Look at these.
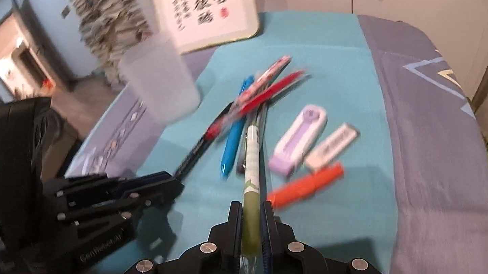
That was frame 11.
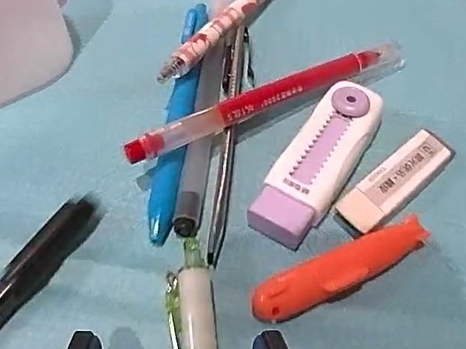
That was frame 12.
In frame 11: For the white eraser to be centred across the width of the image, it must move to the left.
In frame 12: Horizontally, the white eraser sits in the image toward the right.
